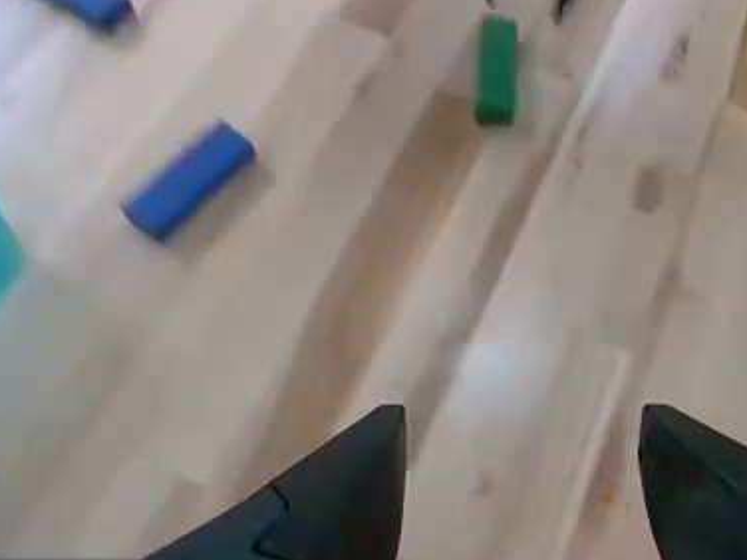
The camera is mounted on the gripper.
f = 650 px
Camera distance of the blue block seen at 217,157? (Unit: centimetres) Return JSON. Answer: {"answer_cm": 35.5}
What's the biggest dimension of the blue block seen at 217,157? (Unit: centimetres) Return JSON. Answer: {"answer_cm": 7.5}
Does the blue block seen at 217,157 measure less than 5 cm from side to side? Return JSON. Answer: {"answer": true}
